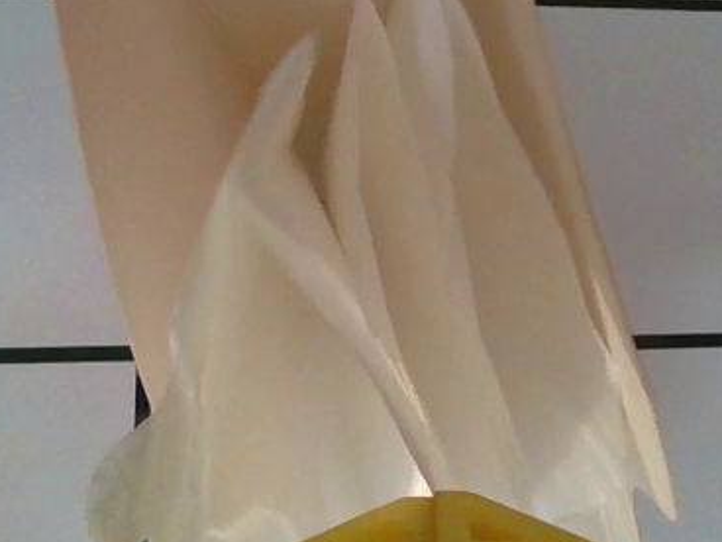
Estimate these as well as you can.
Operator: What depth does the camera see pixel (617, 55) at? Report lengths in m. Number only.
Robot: 0.220
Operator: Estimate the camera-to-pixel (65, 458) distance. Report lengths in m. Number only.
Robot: 0.198
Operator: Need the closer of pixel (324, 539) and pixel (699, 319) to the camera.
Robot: pixel (324, 539)
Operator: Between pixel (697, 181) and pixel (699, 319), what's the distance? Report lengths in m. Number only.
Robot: 0.039
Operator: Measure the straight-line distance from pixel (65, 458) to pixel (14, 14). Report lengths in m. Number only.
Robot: 0.119
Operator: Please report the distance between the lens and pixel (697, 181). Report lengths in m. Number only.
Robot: 0.215
